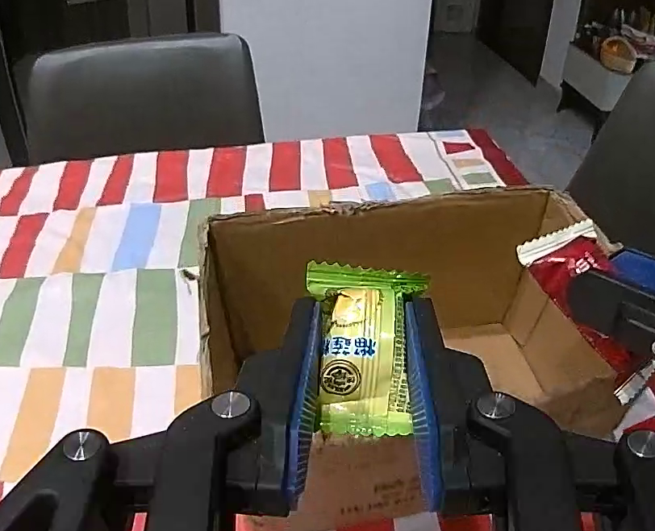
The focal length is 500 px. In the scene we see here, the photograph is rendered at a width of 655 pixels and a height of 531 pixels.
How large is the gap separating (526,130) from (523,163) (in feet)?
1.050

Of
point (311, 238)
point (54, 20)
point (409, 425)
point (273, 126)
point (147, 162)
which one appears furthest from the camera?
point (54, 20)

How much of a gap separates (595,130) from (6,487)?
103.24 inches

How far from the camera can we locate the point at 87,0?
2.670m

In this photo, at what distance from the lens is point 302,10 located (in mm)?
1202

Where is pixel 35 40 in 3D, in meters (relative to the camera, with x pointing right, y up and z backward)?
(-2.075, 1.459, -2.760)

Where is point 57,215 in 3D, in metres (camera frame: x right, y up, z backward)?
(-0.312, 0.047, -0.512)

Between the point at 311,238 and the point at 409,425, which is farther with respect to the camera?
the point at 311,238

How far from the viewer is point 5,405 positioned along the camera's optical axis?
0.335 meters

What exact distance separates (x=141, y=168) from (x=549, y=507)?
604 mm

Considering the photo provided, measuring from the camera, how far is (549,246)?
0.501 ft

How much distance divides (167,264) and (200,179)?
0.145m

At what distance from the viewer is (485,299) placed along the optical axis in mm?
374

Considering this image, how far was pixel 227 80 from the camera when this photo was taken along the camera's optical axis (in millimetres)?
684

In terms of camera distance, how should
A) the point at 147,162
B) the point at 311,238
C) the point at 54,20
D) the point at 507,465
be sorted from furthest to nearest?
1. the point at 54,20
2. the point at 147,162
3. the point at 311,238
4. the point at 507,465

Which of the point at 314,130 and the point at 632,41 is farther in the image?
the point at 632,41

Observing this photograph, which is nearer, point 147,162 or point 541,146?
point 147,162

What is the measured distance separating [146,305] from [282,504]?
1.260 feet

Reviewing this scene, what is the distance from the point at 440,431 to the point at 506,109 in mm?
2592

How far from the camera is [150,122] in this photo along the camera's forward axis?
68.1cm

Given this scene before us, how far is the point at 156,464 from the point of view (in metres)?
0.071

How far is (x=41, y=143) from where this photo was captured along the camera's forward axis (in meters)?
0.658

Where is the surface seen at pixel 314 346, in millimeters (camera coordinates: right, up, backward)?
(-3, -17, -106)
